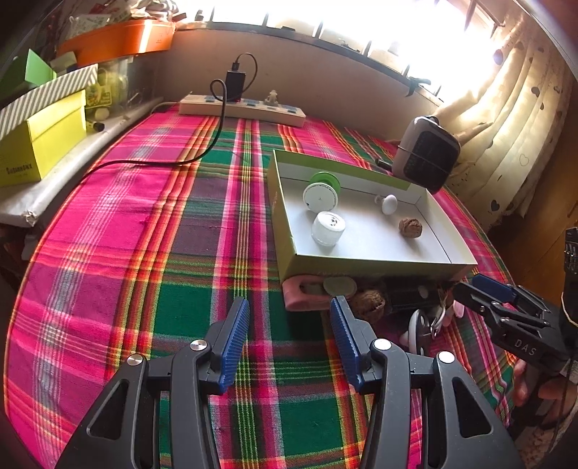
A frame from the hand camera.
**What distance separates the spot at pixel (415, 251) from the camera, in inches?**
9 in

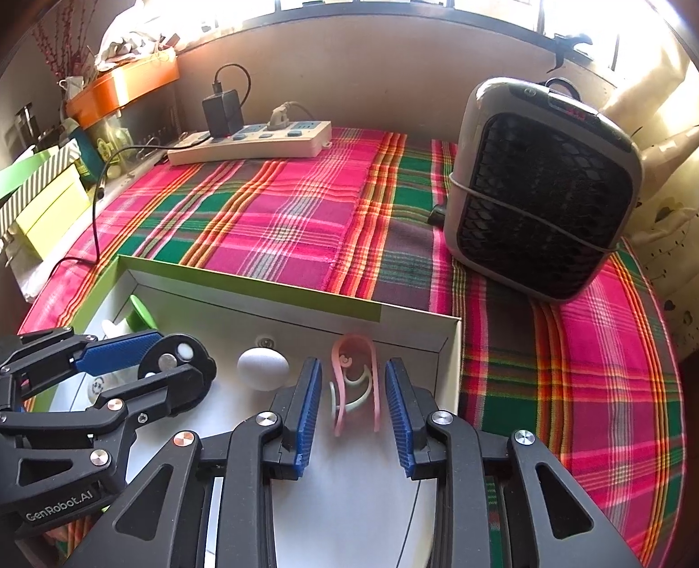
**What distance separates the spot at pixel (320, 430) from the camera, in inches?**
5 in

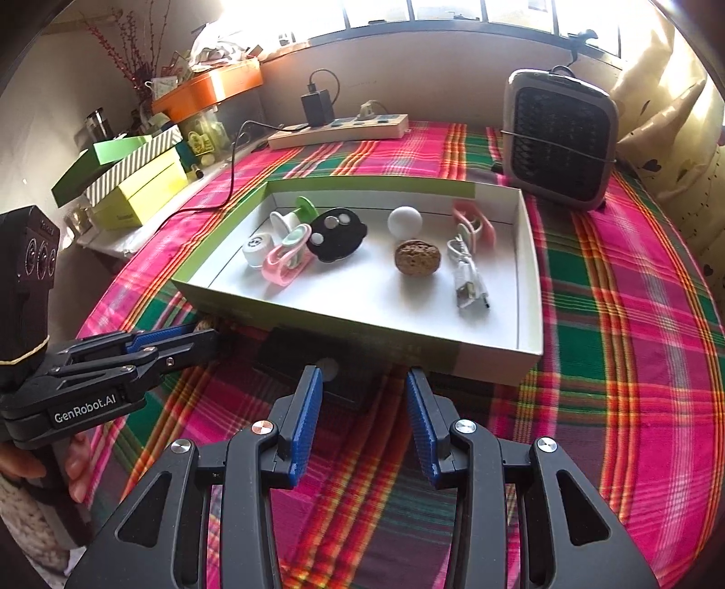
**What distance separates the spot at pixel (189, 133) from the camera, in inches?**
19 in

